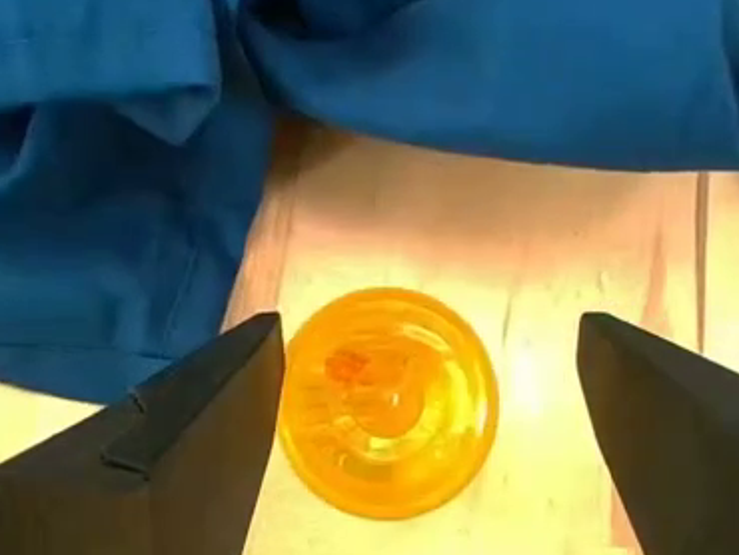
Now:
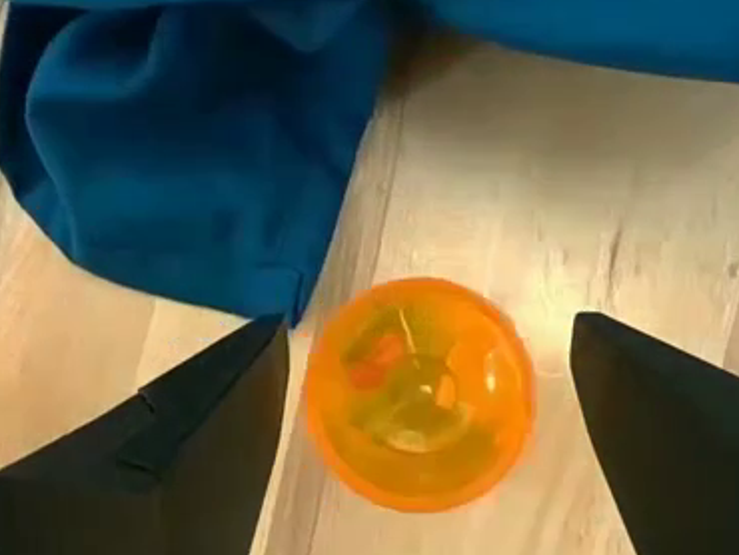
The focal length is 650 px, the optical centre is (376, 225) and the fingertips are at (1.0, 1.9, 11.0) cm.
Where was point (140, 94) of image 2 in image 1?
[13, 190]
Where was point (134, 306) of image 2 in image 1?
[14, 402]
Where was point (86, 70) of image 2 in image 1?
out of view
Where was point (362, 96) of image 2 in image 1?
[249, 186]
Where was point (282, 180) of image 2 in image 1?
[168, 270]
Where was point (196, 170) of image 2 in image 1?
[77, 263]
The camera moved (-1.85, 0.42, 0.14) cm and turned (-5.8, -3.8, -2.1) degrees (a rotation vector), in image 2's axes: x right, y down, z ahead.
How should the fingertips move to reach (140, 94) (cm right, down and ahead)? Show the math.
Same point in image 1: (13, 190)
Lens distortion: small
Corrected for the turn = (13, 190) rotated by (5.8, 3.8, 2.1) degrees = (67, 113)
Parallax in x = 67 − 140 = -73 px
Pixels from centre = 67 − 376 = -309 px
Depth = (focal length × move right − pixels from centre × move ahead) / parallax = (650 × (-1.85) − (-309) × 0.14) / (-73) = (-1202.5 − (-43.26)) / (-73) = -1159.24 / (-73) = 15.9 cm
Right of the camera = (x − centre x) × depth / focal length = (140 − 376) × 15.9 / 650 = -5.8 cm
Down from the camera = (y − centre y) × depth / focal length = (94 − 225) × 15.9 / 650 = -3.2 cm
From the fingertips = (right, down, depth) − fingertips = (-5.8, -3.2, 15.9) − (1.0, 1.9, 11.0) = (-6.8, -5.1, 4.9) cm
If I closed now, would that point be between the fingertips? no
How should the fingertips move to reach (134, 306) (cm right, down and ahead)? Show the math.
Same point in image 1: (14, 402)
Lens distortion: small
Corrected for the turn = (14, 402) rotated by (5.8, 3.8, 2.1) degrees = (71, 317)
Parallax in x = 71 − 134 = -63 px
Pixels from centre = 71 − 376 = -305 px
Depth = (focal length × move right − pixels from centre × move ahead) / parallax = (650 × (-1.85) − (-305) × 0.14) / (-63) = (-1202.5 − (-42.7)) / (-63) = -1159.8 / (-63) = 18.4 cm
Right of the camera = (x − centre x) × depth / focal length = (134 − 376) × 18.4 / 650 = -6.9 cm
Down from the camera = (y − centre y) × depth / focal length = (306 − 225) × 18.4 / 650 = 2.3 cm
From the fingertips = (right, down, depth) − fingertips = (-6.9, 2.3, 18.4) − (1.0, 1.9, 11.0) = (-7.9, 0.4, 7.4) cm
If I closed now, would that point be between the fingertips? no
